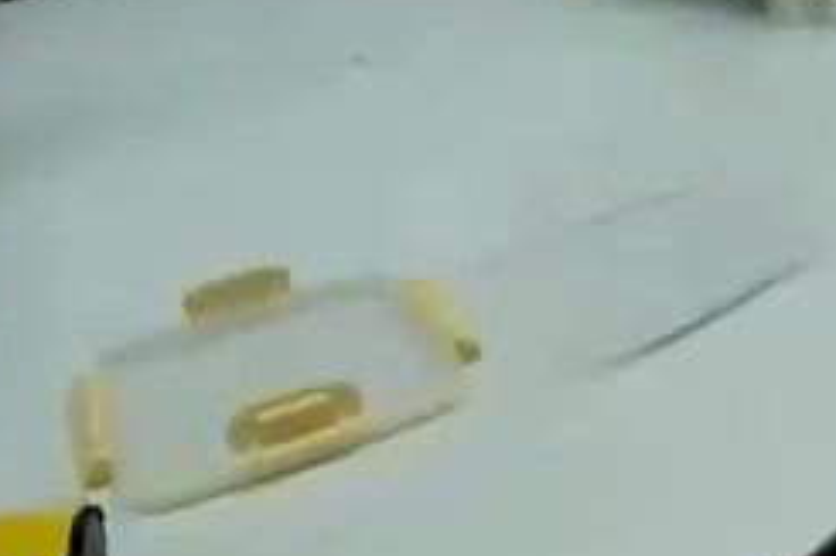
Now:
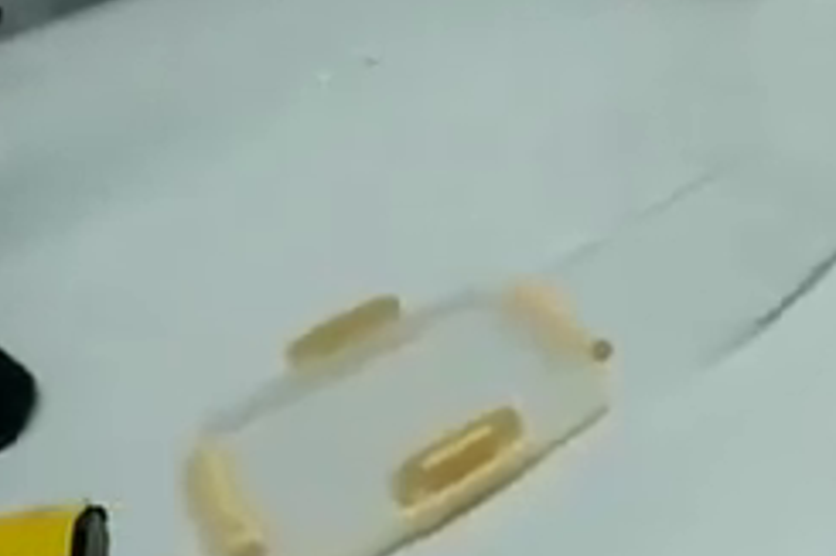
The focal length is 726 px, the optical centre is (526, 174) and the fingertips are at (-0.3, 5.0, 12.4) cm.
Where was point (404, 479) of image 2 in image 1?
[239, 427]
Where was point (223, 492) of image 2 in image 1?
[94, 415]
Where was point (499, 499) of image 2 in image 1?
[334, 466]
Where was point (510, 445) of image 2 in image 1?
[350, 417]
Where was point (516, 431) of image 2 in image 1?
[356, 406]
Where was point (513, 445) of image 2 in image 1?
[353, 418]
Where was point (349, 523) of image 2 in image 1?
[196, 460]
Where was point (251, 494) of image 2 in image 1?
[116, 420]
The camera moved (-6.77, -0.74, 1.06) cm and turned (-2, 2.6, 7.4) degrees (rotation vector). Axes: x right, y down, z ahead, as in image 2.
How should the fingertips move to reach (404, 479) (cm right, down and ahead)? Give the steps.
Same point in image 1: (239, 427)
Lens distortion: too large to triangulate
Estimated depth ≈ 25.9 cm
Right of the camera ≈ -4.7 cm
Down from the camera ≈ 11.7 cm
From the fingertips = (right, down, depth) - fingertips = (-4.7, 11.7, 25.9) - (-0.3, 5.0, 12.4) = (-4.4, 6.7, 13.5) cm
Between the fingers? no
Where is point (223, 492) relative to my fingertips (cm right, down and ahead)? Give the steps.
Same point in image 1: (94, 415)
Lens distortion: too large to triangulate
Estimated depth ≈ 27.4 cm
Right of the camera ≈ -13.2 cm
Down from the camera ≈ 13.9 cm
From the fingertips = (right, down, depth) - fingertips = (-13.2, 13.9, 27.4) - (-0.3, 5.0, 12.4) = (-12.9, 8.9, 15.0) cm
Between the fingers? no
